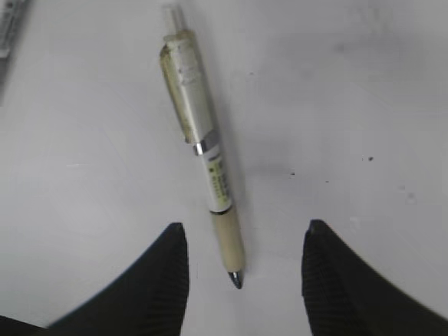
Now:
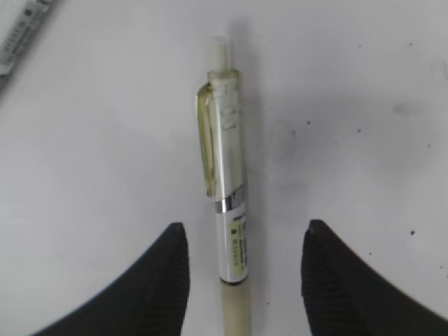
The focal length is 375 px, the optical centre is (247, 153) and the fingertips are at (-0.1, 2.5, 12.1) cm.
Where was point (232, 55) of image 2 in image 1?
[182, 17]
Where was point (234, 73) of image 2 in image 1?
[185, 33]
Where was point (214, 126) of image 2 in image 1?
[177, 81]
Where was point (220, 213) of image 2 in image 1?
[198, 155]
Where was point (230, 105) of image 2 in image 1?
[187, 63]
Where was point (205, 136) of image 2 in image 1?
[173, 91]
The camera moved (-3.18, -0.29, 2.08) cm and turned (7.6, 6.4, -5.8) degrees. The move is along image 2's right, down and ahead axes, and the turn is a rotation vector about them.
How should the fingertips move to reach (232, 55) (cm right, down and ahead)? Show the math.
Same point in image 1: (182, 17)
Lens distortion: small
With the camera's turn undone = (182, 17) rotated by (-7.6, -6.4, 5.8) degrees = (153, 61)
Shift in x = 153 − 232 = -79 px
Pixels from centre = 153 − 247 = -94 px
Depth = (focal length × move right − pixels from centre × move ahead) / shift = (375 × (-3.18) − (-94) × 2.08) / (-79) = (-1192.5 − (-195.52)) / (-79) = -996.98 / (-79) = 12.6 cm
Right of the camera = (x − centre x) × depth / focal length = (232 − 247) × 12.6 / 375 = -0.5 cm
Down from the camera = (y − centre y) × depth / focal length = (55 − 153) × 12.6 / 375 = -3.3 cm
From the fingertips = (right, down, depth) − fingertips = (-0.5, -3.3, 12.6) − (-0.1, 2.5, 12.1) = (-0.4, -5.8, 0.5) cm
Between the fingers? no
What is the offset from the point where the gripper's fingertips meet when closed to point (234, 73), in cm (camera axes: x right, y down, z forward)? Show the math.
Same point in image 1: (185, 33)
Lens distortion: small
With the camera's turn undone = (185, 33) rotated by (-7.6, -6.4, 5.8) degrees = (154, 76)
Shift in x = 154 − 234 = -80 px
Pixels from centre = 154 − 247 = -93 px
Depth = (focal length × move right − pixels from centre × move ahead) / shift = (375 × (-3.18) − (-93) × 2.08) / (-80) = (-1192.5 − (-193.44)) / (-80) = -999.06 / (-80) = 12.5 cm
Right of the camera = (x − centre x) × depth / focal length = (234 − 247) × 12.5 / 375 = -0.4 cm
Down from the camera = (y − centre y) × depth / focal length = (73 − 153) × 12.5 / 375 = -2.7 cm
From the fingertips = (right, down, depth) − fingertips = (-0.4, -2.7, 12.5) − (-0.1, 2.5, 12.1) = (-0.3, -5.2, 0.4) cm
Between the fingers? no
